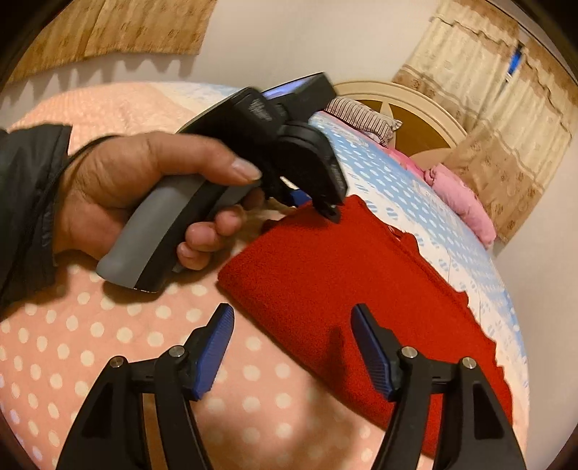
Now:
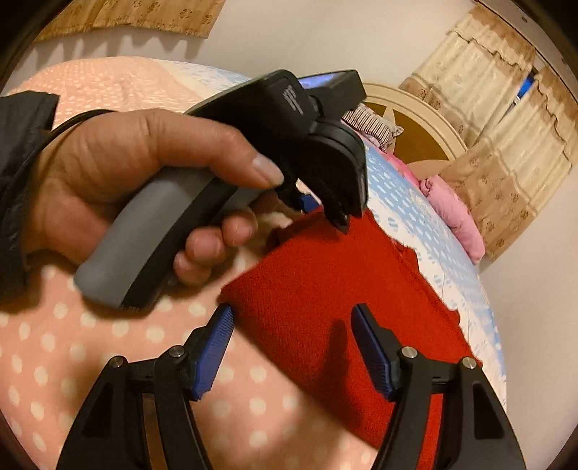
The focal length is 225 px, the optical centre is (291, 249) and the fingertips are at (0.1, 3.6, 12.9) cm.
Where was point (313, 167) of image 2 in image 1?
[289, 164]
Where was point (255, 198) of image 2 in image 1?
[243, 196]
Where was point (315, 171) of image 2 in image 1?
[293, 167]
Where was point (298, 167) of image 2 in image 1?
[277, 166]
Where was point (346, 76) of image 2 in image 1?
[312, 80]
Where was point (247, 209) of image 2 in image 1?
[237, 204]
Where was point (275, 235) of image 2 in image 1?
[267, 227]
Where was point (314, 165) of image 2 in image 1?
[289, 162]
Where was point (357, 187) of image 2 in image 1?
[329, 177]
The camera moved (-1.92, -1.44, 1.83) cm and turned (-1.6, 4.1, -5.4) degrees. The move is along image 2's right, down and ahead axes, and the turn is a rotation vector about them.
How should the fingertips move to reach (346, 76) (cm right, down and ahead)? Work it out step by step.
Match in image 1: (312, 80)
Lens distortion: too large to triangulate
Estimated depth ≈ 12.1 cm
Right of the camera ≈ 3.9 cm
Down from the camera ≈ -12.4 cm
From the fingertips = (right, down, depth) - fingertips = (3.9, -12.4, 12.1) - (0.1, 3.6, 12.9) = (3.8, -16.0, -0.8) cm
Between the fingers? no
